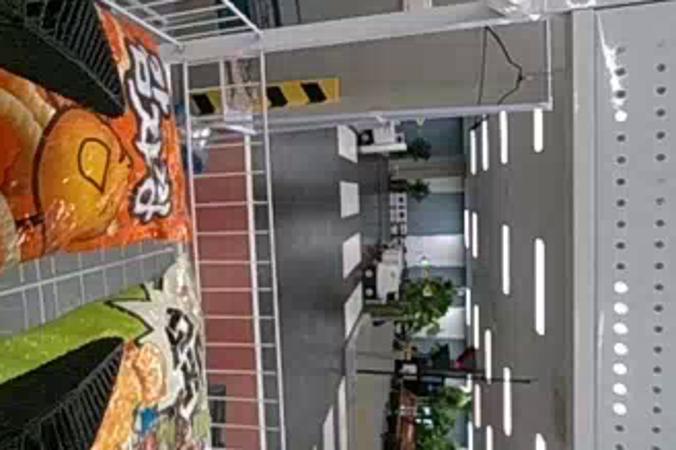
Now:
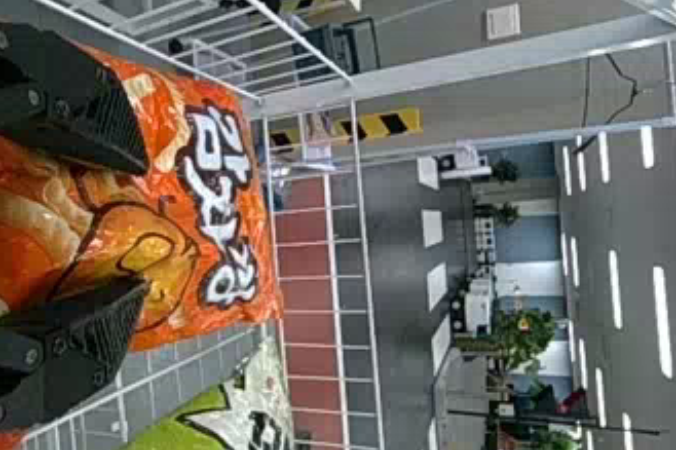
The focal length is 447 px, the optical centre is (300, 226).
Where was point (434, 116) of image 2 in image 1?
[351, 87]
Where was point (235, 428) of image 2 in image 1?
[154, 314]
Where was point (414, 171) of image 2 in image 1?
[333, 143]
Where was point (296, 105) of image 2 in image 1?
[213, 53]
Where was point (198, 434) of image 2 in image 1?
[123, 314]
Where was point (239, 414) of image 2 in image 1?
[157, 305]
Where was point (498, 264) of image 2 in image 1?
[408, 236]
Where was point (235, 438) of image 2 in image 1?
[154, 321]
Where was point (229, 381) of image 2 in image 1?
[149, 282]
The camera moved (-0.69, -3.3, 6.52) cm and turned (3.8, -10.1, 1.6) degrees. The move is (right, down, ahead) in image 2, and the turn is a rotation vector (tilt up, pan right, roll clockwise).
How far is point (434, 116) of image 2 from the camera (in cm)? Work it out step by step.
Same point in image 1: (351, 87)
Lens distortion: small
Without the rotation = (351, 87) rotated by (-3.8, 10.1, -1.6) degrees = (428, 112)
Disparity in x = 428 − 434 = -6 px, too small to triangulate
Depth by eye ≈ 190.3 cm
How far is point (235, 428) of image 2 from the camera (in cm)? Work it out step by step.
Same point in image 1: (154, 314)
Lens distortion: small
Without the rotation = (154, 314) rotated by (-3.8, 10.1, -1.6) degrees = (239, 344)
Disparity in y = 344 − 428 = -84 px
Pixels from centre = 344 − 226 = 118 px
Depth = (focal length × move down − pixels from centre × move ahead) / disparity = (447 × (-3.3) − 118 × 6.52) / (-84) = (-1475.1 − 769.36) / (-84) = -2244.46 / (-84) = 26.7 cm
